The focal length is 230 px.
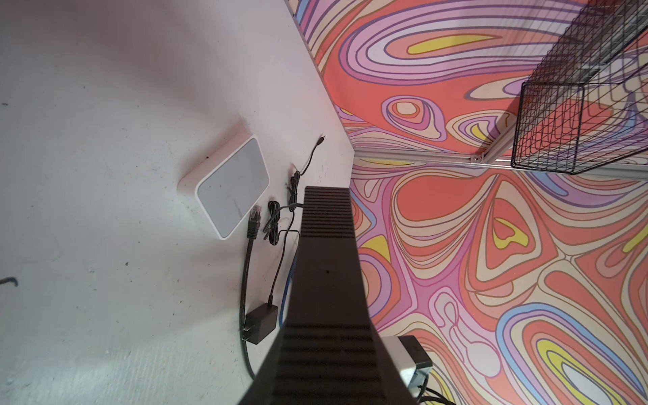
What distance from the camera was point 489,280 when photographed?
716mm

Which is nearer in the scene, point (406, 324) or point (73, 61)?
point (73, 61)

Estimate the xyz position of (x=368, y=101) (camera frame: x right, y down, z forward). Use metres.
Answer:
(0.112, -0.244, 0.608)

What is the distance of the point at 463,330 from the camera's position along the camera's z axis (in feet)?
2.336

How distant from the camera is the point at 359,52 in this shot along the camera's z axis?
1.503 ft

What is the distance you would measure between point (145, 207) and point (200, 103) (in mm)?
102

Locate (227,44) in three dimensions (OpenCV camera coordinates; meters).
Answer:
(-0.106, -0.154, 0.242)

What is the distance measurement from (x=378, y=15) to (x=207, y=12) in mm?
285

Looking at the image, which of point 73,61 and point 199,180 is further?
point 199,180

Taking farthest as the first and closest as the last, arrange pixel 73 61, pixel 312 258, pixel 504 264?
pixel 504 264, pixel 73 61, pixel 312 258

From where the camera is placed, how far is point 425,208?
0.814m

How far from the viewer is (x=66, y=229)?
5.55 inches

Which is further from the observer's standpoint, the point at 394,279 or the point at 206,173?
the point at 394,279

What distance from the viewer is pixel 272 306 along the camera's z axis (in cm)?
37.0

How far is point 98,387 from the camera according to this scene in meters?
0.167

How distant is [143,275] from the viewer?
0.188 meters

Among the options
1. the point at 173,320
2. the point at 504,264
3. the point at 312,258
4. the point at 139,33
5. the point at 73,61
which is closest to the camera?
the point at 312,258

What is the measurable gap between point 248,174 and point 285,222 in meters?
0.159

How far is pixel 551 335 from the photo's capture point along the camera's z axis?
0.648 m

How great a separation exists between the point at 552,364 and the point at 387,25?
0.923 metres

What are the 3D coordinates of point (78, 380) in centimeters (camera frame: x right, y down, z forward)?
(-17.1, 11.7, 15.6)

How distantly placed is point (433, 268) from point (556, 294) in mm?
329

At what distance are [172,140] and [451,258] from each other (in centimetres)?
82.2
